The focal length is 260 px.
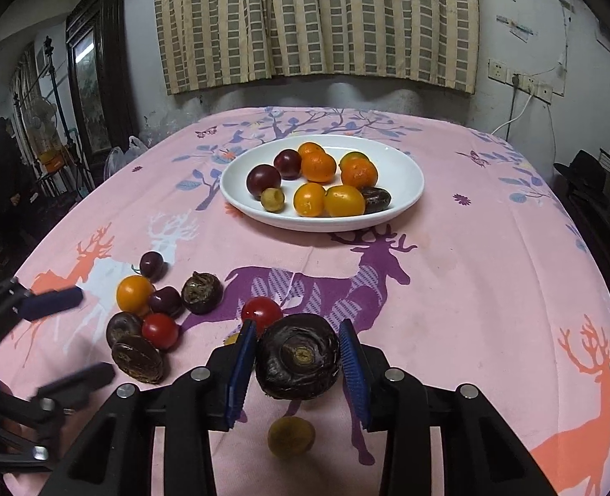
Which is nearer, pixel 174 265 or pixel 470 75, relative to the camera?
pixel 174 265

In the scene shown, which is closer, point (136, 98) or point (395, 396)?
point (395, 396)

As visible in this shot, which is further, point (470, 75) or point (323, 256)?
point (470, 75)

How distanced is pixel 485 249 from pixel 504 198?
0.478 ft

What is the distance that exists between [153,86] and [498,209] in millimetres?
1696

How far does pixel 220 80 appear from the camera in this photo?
0.992 m

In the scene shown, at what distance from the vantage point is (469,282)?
0.653 ft

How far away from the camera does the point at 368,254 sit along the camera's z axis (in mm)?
233

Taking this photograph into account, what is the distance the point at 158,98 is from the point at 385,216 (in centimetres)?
159.1

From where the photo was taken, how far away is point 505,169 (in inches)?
14.51

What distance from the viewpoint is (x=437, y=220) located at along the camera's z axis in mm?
269

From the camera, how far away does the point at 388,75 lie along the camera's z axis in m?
0.791

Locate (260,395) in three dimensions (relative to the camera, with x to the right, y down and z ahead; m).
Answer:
(-0.028, 0.096, 0.146)

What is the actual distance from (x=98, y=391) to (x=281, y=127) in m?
0.555

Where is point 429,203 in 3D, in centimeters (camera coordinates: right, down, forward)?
(15.7, -5.7, 29.5)

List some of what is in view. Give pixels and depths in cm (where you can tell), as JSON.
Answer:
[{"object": "dark water chestnut", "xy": [297, 363]}, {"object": "white plate", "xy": [416, 186], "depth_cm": 27.6}]

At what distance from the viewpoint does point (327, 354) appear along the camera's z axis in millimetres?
114

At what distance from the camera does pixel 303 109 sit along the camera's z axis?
639 millimetres
